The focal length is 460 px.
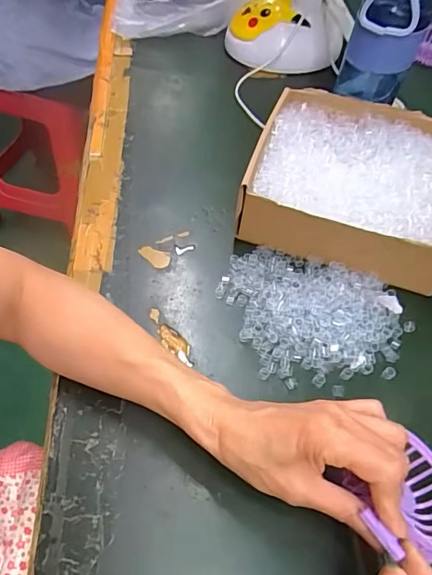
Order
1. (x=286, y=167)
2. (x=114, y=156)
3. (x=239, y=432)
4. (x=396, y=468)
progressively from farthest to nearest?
(x=114, y=156)
(x=286, y=167)
(x=239, y=432)
(x=396, y=468)

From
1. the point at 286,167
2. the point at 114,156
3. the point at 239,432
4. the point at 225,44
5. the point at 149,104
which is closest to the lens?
the point at 239,432

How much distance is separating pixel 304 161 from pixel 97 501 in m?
0.368

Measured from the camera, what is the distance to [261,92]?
70.7cm

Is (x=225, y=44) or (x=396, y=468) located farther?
(x=225, y=44)

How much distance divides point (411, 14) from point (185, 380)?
431mm

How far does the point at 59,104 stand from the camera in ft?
3.421

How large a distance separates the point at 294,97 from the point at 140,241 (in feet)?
0.832

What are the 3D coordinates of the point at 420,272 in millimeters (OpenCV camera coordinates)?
(185, -13, 450)

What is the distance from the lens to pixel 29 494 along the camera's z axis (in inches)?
14.78

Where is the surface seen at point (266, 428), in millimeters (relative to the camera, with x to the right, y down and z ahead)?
(30, 90, 298)

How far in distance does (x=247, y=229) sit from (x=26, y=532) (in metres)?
0.339

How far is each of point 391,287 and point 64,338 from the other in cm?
31.4

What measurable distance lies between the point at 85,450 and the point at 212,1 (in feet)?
2.315

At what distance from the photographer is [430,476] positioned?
1.170 feet

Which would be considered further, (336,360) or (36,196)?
(36,196)

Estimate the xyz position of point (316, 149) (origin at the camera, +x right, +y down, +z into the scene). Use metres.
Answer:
(0.100, -0.141, 0.492)

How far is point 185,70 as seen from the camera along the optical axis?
2.246 ft

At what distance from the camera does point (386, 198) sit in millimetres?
468

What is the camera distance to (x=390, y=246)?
435 mm

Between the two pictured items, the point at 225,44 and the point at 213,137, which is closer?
the point at 213,137

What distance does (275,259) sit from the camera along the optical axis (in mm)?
473

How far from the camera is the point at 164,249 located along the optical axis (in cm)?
47.7
